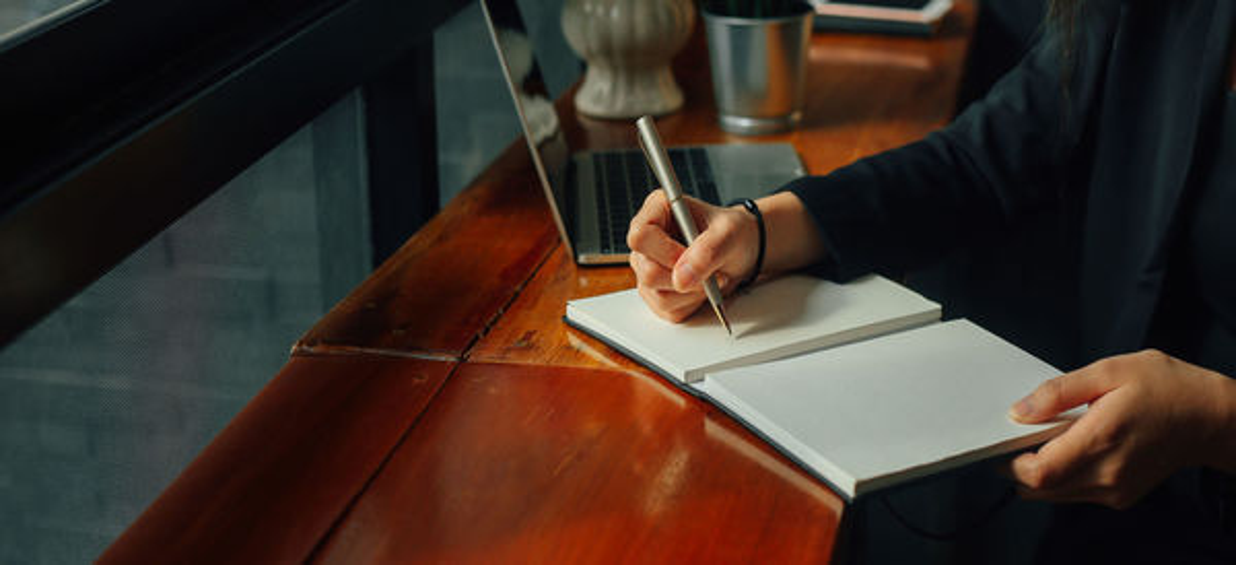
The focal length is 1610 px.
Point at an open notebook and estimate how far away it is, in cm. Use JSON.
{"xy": [839, 376], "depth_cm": 83.1}
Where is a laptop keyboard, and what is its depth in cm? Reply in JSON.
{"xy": [637, 186], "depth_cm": 108.8}
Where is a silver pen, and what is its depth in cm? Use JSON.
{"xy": [676, 203], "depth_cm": 87.8}
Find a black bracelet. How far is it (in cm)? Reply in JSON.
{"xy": [763, 240], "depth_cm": 91.4}
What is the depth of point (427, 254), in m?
1.01
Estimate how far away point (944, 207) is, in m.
1.01
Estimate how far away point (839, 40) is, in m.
1.47
